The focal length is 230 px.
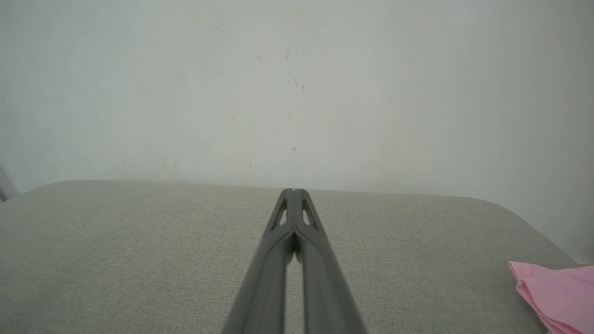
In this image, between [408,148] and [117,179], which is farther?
[117,179]

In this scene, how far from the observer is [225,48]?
50.7cm

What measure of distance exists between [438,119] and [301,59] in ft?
1.10

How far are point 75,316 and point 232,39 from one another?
54.1cm

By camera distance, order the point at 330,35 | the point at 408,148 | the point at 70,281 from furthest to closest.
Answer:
the point at 408,148 > the point at 330,35 > the point at 70,281

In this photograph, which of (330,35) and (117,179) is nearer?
(330,35)

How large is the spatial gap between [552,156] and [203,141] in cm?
86.0

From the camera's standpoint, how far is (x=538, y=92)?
0.45 metres

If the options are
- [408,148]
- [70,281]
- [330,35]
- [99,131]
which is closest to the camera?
[70,281]

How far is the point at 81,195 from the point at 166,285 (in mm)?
387

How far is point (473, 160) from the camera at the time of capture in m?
0.54

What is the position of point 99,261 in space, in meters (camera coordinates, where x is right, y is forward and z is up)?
(-0.254, 0.282, -0.098)

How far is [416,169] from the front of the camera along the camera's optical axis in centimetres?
56.7

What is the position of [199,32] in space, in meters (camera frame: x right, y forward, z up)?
(-0.219, 0.500, 0.342)

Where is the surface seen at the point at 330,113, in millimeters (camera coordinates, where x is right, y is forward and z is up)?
(77, 538, 169)

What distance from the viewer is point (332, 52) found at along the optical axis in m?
0.48

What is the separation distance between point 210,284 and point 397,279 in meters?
0.21

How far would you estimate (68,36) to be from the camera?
1.789 ft

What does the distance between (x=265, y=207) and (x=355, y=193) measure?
0.613 ft

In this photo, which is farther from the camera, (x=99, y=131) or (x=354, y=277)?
(x=99, y=131)

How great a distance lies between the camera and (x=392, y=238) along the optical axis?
323mm

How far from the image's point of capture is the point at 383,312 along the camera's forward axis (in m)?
0.22

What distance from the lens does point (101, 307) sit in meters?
0.23
